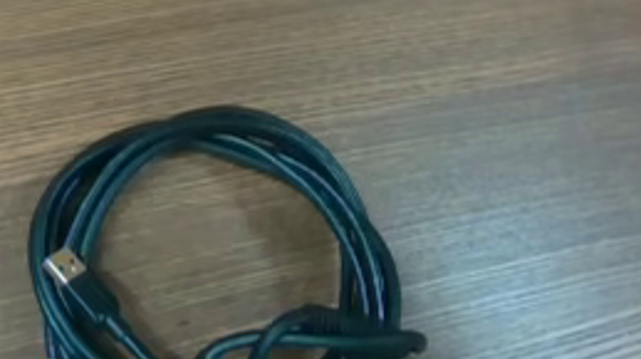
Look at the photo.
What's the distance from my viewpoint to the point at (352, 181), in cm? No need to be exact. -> Estimated at 37 cm.
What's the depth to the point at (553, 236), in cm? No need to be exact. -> That's 40 cm.
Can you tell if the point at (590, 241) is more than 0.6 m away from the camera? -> No.
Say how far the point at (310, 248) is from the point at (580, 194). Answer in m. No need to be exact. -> 0.14 m or so.
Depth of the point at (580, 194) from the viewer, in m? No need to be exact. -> Approximately 0.42 m.
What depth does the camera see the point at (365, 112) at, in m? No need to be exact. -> The depth is 0.38 m.
